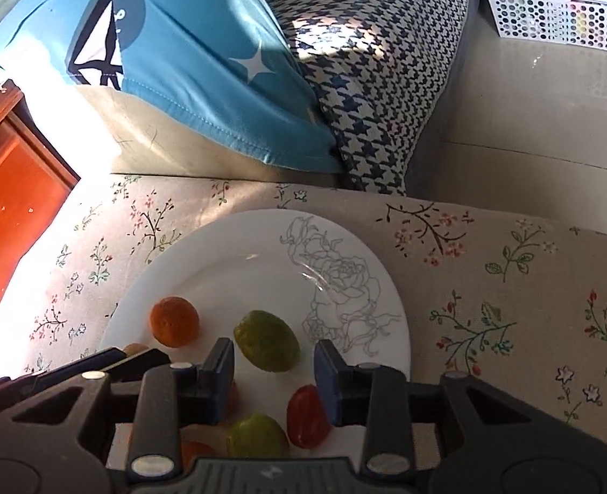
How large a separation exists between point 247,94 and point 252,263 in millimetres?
108

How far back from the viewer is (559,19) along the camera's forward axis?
2.364ft

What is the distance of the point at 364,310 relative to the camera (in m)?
0.205

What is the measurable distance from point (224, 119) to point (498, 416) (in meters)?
0.234

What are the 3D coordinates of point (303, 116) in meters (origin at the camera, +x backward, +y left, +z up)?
(-0.274, -0.001, 0.092)

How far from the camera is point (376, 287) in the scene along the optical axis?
20.7 centimetres

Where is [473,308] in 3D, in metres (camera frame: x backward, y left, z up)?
(-0.194, -0.089, -0.031)

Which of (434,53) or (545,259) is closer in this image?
(545,259)

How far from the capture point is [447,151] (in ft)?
2.371

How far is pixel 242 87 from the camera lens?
23.3cm

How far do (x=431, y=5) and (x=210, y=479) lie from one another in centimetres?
66.1

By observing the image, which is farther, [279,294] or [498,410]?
[279,294]

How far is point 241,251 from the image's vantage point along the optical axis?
0.260 m

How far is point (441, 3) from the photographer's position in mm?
552

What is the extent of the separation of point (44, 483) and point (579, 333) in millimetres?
220

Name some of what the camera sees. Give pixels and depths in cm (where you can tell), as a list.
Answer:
- green lime [266,340]
- white rose-patterned plate [346,280]: 21.9 cm

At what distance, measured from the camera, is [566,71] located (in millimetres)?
745

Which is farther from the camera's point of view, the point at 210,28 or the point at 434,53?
the point at 434,53
